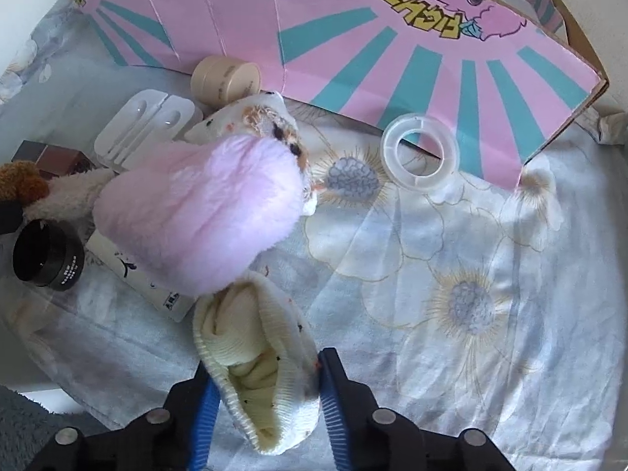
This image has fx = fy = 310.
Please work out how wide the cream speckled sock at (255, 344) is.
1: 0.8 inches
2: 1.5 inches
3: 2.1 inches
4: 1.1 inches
2

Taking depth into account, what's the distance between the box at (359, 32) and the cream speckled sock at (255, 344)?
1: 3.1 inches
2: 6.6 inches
2

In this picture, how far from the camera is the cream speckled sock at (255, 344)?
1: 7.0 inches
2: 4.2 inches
2

